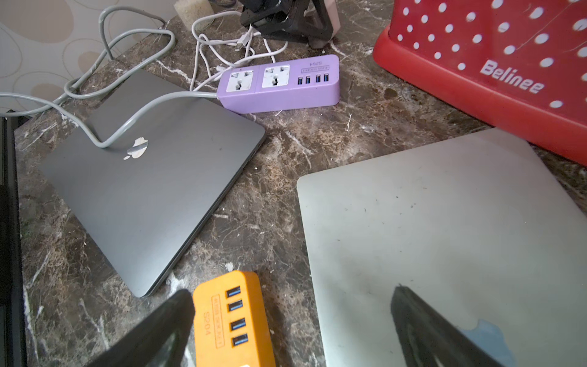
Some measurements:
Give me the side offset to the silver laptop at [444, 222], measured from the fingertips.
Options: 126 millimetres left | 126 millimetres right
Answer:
126 millimetres right
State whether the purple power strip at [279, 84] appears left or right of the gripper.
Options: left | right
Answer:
left
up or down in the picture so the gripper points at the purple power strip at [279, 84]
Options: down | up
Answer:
up
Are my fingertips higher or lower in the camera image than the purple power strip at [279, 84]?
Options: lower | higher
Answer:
lower
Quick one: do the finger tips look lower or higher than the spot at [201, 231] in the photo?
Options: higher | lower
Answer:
lower
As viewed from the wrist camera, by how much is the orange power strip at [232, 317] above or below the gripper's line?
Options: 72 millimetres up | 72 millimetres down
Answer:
72 millimetres down
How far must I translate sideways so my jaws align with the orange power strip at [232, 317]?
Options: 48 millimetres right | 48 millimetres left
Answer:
48 millimetres left
